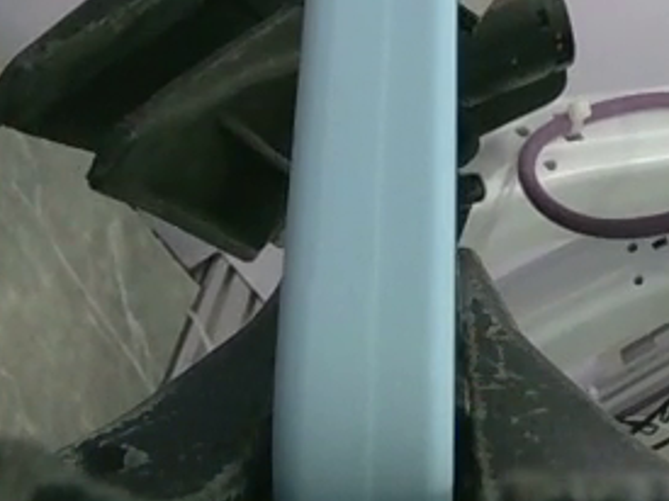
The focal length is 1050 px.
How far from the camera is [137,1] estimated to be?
0.721 ft

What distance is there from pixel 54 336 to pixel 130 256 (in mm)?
138

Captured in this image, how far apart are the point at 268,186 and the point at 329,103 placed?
0.176m

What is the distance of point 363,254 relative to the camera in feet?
0.242

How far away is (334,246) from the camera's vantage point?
2.92 inches

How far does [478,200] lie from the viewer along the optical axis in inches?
16.04

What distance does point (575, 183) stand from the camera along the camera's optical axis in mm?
422

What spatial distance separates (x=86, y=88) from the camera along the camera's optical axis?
0.226 meters

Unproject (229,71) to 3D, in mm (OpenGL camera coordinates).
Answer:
(-21, 37, -215)

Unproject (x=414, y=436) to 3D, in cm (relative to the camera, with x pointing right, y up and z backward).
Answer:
(0.6, -1.2, -7.2)

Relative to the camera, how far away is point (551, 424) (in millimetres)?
84

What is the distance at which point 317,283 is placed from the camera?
74 mm

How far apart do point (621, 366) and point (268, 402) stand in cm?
80.6

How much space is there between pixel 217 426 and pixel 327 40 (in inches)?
1.24

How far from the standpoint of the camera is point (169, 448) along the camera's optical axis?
8.0cm

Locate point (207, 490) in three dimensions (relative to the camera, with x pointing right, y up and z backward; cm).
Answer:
(-0.8, -1.5, -6.8)
